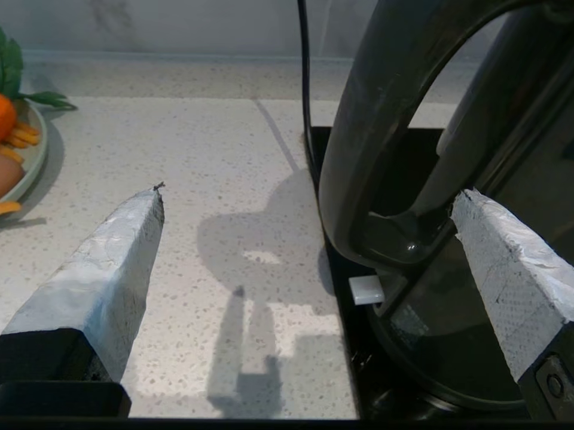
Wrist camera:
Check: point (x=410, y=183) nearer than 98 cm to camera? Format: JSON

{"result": true}

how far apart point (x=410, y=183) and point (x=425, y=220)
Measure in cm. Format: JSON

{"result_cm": 22.8}

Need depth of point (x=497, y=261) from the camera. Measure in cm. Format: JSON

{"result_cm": 9.8}

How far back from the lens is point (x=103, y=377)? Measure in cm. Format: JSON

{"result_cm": 7.7}

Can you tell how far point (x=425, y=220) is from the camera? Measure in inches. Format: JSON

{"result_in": 7.6}

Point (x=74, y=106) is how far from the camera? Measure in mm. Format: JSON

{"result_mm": 406}

